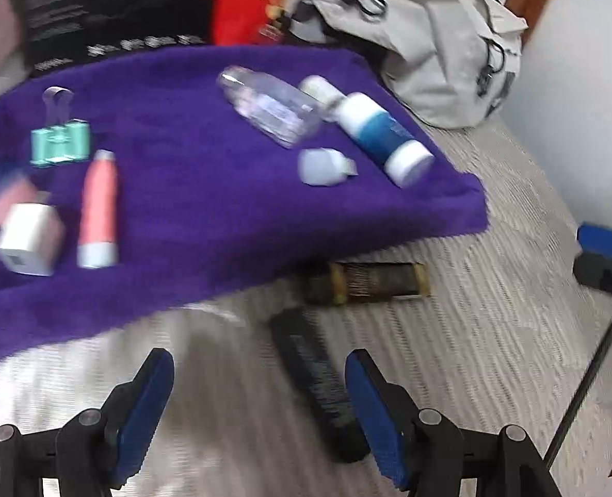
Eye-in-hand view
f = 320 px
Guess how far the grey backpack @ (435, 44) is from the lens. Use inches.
roughly 9.8in

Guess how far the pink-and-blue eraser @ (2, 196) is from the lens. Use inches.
roughly 4.5in

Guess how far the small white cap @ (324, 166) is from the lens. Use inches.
roughly 7.5in

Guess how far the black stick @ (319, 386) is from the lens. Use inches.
roughly 5.1in

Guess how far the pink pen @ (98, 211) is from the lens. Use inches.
roughly 5.5in

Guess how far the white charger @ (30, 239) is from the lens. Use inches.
roughly 4.2in

